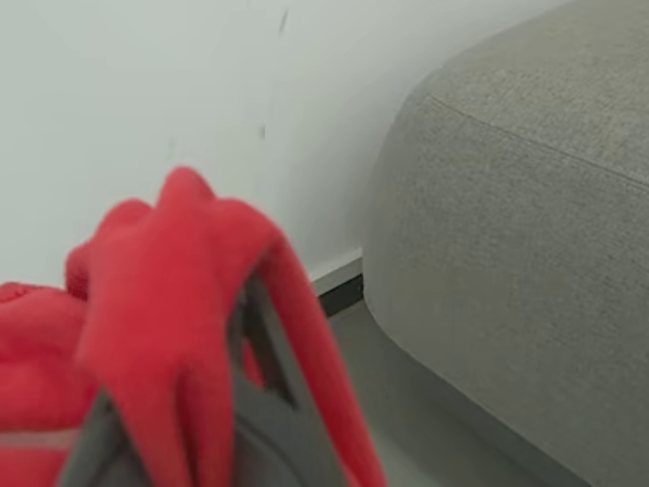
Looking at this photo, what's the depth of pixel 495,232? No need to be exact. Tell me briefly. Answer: The depth of pixel 495,232 is 56 cm.
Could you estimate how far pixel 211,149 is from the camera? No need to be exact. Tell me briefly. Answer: Pixel 211,149 is at a depth of 67 cm.
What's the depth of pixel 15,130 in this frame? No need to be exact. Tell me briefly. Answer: The depth at pixel 15,130 is 55 cm.
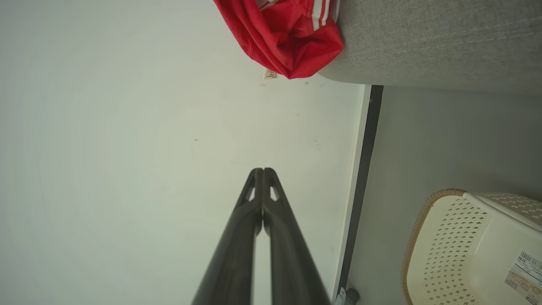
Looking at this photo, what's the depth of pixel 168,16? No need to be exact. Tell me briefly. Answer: The depth of pixel 168,16 is 49 cm.
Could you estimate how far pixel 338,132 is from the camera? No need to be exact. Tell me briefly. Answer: Pixel 338,132 is at a depth of 69 cm.
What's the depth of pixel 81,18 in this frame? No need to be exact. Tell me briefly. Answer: The depth at pixel 81,18 is 46 cm.
